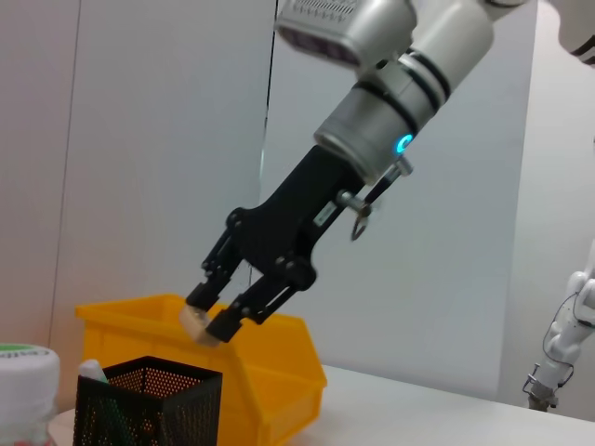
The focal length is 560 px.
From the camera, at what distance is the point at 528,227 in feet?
7.833

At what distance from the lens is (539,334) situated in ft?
7.758

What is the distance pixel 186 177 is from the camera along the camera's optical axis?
0.764m

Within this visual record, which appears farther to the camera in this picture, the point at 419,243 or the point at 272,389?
the point at 419,243

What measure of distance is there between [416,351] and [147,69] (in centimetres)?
54.1

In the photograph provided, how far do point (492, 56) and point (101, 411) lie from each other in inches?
27.96

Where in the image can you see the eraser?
(194,322)

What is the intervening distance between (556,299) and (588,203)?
0.414m

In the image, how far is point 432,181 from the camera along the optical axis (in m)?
0.840

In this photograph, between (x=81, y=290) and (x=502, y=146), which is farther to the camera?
(x=502, y=146)

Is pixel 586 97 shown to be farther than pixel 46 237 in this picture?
Yes

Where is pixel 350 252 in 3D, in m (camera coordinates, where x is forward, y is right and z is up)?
(0.881, 0.091, -0.042)

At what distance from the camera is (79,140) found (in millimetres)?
597

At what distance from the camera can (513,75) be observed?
0.809m

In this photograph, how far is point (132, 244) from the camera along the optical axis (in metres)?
0.681

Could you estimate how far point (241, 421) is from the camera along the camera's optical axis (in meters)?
0.470

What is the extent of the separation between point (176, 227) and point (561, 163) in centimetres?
205.4

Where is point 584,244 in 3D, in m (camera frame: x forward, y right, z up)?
(2.311, 1.183, -0.079)
